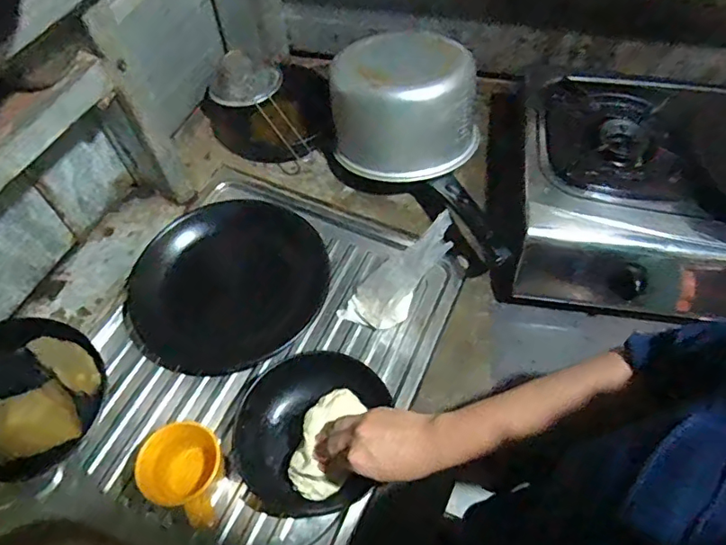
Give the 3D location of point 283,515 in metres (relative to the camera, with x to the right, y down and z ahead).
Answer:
(-0.086, 0.270, 0.584)

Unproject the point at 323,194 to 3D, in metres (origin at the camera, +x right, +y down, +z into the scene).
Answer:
(-0.059, -0.119, 0.810)

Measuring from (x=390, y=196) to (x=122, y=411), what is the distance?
466 millimetres

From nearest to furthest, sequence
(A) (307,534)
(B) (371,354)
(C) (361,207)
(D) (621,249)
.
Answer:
(A) (307,534) → (D) (621,249) → (B) (371,354) → (C) (361,207)

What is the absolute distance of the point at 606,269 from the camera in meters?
0.65

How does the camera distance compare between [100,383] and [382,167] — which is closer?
[100,383]

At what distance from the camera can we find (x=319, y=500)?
1.875 feet

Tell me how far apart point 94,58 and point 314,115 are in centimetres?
36.1

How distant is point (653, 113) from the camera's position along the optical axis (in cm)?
72.2

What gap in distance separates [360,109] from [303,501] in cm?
48.9

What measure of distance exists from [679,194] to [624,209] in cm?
8.5

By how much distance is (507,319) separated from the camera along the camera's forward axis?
2.323 ft

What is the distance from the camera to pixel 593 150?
0.70 meters

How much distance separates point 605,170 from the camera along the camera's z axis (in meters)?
0.68

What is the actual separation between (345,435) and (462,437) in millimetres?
116

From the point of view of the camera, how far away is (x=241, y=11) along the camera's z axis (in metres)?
0.80

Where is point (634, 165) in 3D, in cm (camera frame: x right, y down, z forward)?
(37.3, -14.6, 68.9)

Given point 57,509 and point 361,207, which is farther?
point 361,207

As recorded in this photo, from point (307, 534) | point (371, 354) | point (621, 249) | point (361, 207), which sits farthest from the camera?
point (361, 207)

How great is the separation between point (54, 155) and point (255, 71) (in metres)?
0.30

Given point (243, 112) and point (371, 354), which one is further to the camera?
point (243, 112)

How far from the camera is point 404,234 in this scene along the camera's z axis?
770 mm

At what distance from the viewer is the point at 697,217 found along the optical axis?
0.64 metres
